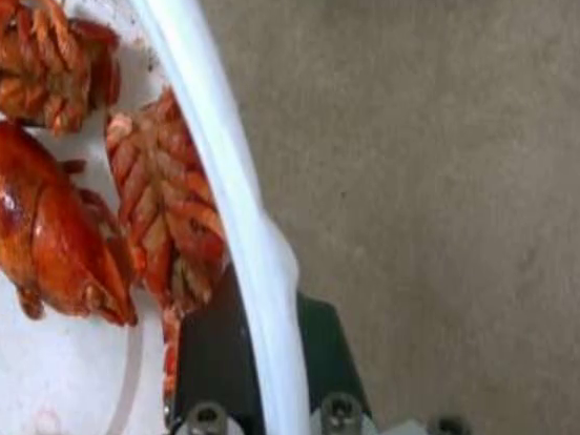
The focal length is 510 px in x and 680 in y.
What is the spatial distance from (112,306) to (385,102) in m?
0.614

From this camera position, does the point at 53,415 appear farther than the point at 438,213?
No

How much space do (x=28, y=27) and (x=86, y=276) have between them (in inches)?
2.34

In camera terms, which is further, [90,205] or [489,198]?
[489,198]

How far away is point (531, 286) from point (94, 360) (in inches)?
25.16

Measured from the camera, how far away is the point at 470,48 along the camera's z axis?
688 mm

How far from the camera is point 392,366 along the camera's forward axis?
0.746 m

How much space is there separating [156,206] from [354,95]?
0.613m

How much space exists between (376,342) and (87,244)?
25.47 inches

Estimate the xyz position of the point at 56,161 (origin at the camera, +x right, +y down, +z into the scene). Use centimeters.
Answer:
(-7.1, -1.3, 14.8)

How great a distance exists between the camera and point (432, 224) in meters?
0.716

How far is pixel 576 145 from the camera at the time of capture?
0.665 metres

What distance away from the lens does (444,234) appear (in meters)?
0.713

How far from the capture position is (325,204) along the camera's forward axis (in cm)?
75.1

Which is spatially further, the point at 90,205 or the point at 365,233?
the point at 365,233

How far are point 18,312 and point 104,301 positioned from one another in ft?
0.143

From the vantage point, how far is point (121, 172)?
142 mm

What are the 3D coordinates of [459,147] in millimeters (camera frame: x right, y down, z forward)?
(212, -66, 700)

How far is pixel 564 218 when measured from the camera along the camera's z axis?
0.674 metres

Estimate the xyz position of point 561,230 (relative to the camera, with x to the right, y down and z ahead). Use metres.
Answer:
(0.323, 0.013, 0.676)

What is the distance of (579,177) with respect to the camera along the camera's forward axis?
666 millimetres
